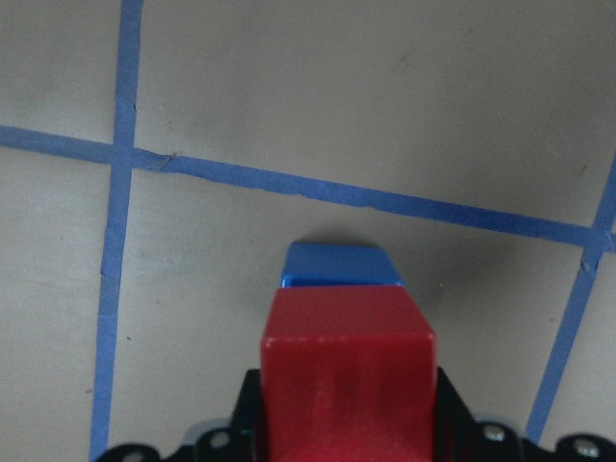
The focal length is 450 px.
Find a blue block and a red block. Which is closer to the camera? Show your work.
Blue block: at (338, 267), depth ≈ 18.9 cm
Red block: at (348, 374), depth ≈ 12.8 cm
Comparison: 12.8 < 18.9
Answer: red block
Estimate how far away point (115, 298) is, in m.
0.232
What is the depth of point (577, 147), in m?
0.211
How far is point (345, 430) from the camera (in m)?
0.130
